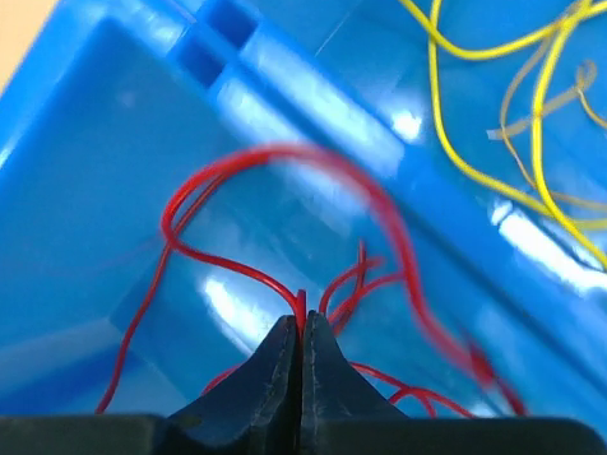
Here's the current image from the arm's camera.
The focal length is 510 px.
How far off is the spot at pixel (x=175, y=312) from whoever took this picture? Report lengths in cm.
Maybe 23.5 centimetres.
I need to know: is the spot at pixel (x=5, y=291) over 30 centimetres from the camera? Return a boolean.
False
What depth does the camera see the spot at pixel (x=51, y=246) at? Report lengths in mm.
The spot at pixel (x=51, y=246) sits about 161 millimetres away.
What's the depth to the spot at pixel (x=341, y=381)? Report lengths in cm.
Close to 9.0 centimetres.
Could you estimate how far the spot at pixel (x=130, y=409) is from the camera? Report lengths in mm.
238 millimetres or so.
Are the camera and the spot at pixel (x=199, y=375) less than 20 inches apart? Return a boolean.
True
